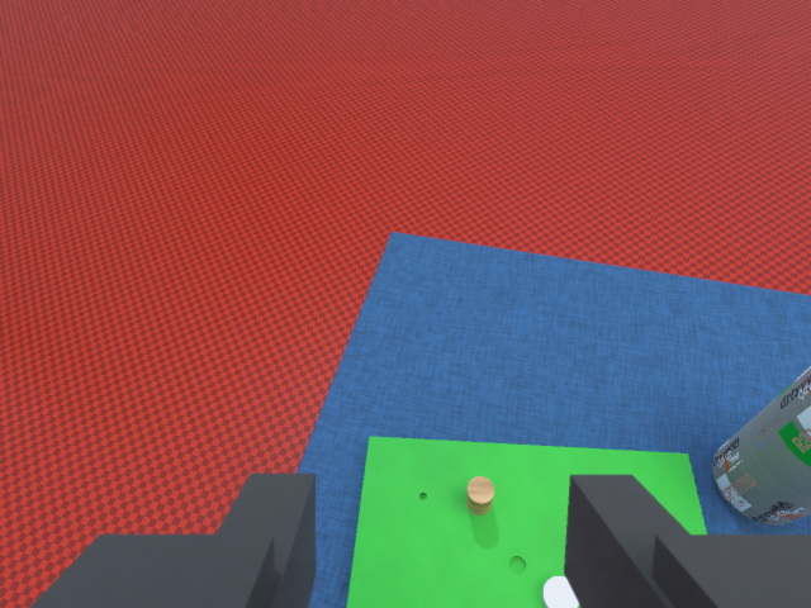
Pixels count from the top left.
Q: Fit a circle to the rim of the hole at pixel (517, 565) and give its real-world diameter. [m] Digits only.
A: 0.009
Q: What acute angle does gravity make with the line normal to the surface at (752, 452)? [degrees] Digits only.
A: 90
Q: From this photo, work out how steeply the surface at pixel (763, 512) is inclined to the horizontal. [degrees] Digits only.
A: 90
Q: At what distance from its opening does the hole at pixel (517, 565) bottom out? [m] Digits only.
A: 0.003
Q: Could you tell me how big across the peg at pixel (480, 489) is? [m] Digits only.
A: 0.015
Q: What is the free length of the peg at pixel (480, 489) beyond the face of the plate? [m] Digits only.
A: 0.026
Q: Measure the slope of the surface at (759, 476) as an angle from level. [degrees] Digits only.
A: 90
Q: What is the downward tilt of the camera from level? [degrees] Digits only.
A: 54
